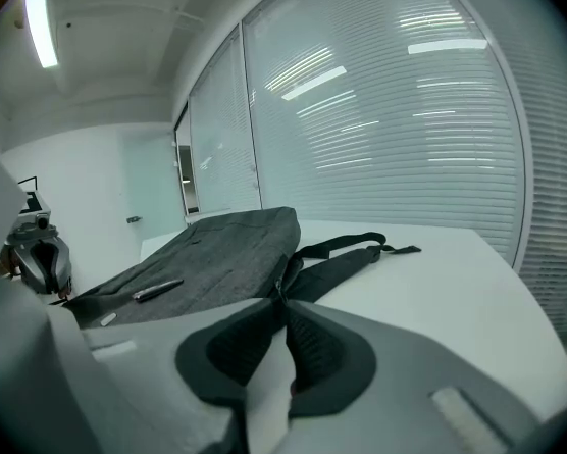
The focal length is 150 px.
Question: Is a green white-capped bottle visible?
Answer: No

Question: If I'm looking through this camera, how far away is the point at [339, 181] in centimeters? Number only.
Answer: 54.8

